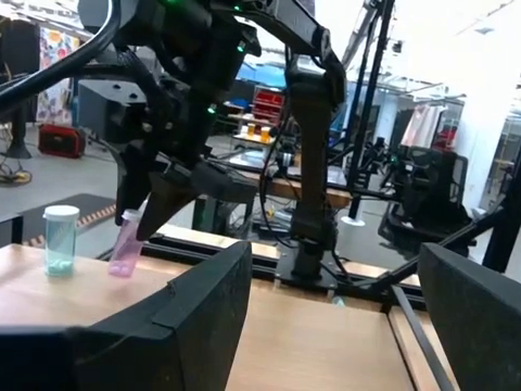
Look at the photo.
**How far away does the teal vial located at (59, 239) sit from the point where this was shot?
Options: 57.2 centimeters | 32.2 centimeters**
32.2 centimeters

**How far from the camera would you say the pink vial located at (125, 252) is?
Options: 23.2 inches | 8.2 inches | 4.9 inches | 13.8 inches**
13.8 inches

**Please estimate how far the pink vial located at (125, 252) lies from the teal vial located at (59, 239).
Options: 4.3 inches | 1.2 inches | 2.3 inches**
2.3 inches

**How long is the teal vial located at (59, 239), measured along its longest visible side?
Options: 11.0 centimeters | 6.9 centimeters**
6.9 centimeters

